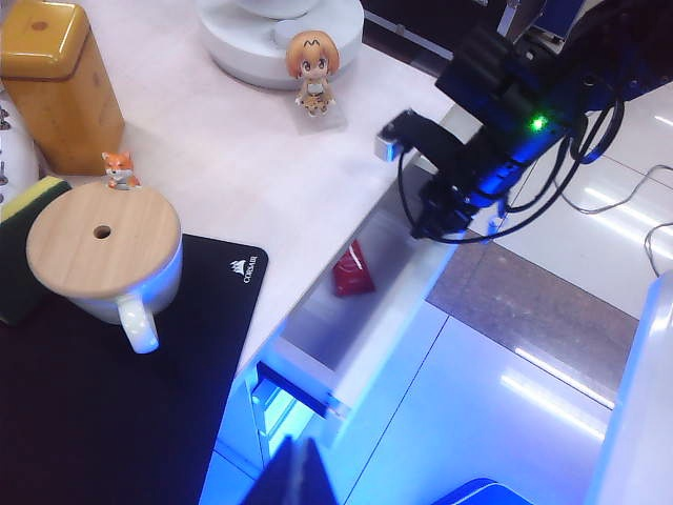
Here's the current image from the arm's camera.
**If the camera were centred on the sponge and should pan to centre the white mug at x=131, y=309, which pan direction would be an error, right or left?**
Left

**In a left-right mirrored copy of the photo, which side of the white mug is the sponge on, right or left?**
Right

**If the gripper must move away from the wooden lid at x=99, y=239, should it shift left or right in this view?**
Right

